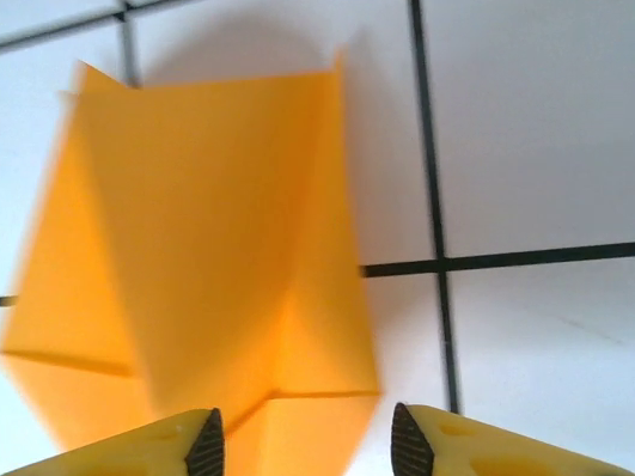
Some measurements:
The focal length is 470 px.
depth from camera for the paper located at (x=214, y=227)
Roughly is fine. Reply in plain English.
Depth: 13 cm.
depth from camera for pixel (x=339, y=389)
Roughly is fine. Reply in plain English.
Depth: 15 cm.
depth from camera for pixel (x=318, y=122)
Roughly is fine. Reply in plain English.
Depth: 15 cm.
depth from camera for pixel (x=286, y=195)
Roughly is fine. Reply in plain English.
Depth: 15 cm.
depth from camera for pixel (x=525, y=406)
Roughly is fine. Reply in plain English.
Depth: 14 cm.
